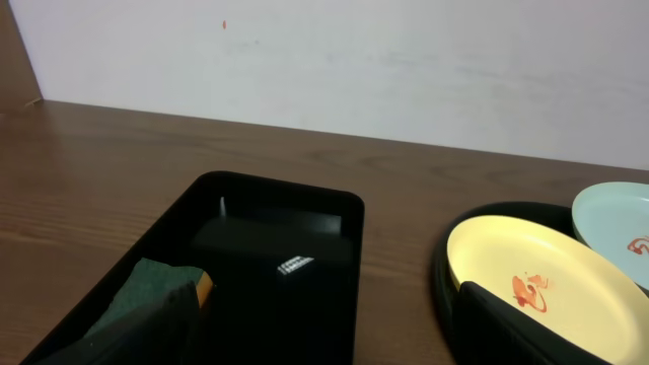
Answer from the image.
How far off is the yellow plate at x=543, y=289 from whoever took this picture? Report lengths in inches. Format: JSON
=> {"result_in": 12.7}
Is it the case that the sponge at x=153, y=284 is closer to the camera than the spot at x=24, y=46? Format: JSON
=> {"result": true}
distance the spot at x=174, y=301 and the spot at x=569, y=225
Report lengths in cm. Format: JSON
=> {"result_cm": 47.4}
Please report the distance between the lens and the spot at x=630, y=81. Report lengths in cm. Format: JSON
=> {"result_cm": 53.9}
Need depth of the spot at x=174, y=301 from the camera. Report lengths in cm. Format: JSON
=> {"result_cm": 8.5}
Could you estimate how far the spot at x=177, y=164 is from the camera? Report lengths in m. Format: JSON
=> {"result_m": 0.464}
